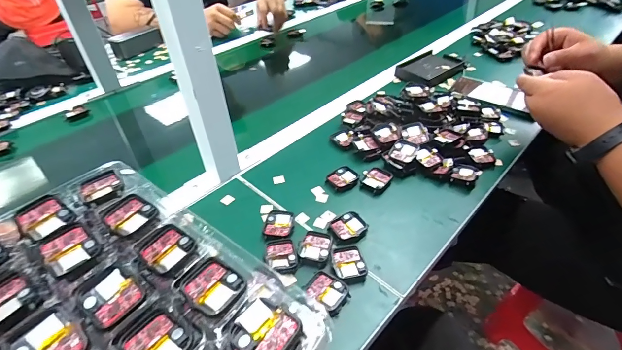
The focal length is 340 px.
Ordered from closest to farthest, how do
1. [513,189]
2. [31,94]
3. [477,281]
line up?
[31,94] < [477,281] < [513,189]

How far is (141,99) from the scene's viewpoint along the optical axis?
80.6 cm

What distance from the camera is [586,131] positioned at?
43.8cm

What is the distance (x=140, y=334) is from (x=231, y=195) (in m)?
0.28

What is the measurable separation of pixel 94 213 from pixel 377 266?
0.30 m

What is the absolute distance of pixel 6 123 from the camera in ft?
2.19

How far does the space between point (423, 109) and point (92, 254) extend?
1.621 feet

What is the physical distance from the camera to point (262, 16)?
903mm

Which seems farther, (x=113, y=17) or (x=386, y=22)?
(x=386, y=22)

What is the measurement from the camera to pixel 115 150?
836mm

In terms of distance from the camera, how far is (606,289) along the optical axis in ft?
1.92

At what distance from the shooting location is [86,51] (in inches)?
27.68

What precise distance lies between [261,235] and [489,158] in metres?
0.36

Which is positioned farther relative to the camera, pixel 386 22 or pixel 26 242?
pixel 386 22

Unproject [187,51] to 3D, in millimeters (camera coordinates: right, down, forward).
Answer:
(-141, -142, 393)

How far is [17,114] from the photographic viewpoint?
0.69 metres

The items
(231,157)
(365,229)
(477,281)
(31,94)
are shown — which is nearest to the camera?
(365,229)

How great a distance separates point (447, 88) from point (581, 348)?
3.086 feet

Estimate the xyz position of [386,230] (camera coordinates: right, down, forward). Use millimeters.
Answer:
(98, 73, 449)

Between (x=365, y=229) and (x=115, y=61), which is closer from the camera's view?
(x=365, y=229)

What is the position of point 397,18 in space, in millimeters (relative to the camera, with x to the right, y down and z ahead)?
(470, -845, 1859)

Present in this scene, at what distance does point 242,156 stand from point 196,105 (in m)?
0.14

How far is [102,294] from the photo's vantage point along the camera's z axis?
0.26 meters
